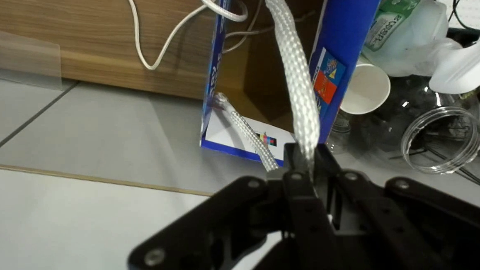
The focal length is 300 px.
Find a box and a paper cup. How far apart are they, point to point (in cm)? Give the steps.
Box: at (247, 77), depth: about 59.0 cm
Paper cup: at (369, 86), depth: about 51.7 cm
Difference in the image plane: about 20.9 cm
Depth difference = 59.0 - 51.7 = 7.3 cm
Total distance = sqrt(difference in the image plane^2 + depth difference^2) = sqrt(20.9^2 + 7.3^2) = 22.1 cm
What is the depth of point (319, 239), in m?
0.083
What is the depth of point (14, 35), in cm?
54.3
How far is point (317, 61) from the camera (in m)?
0.403
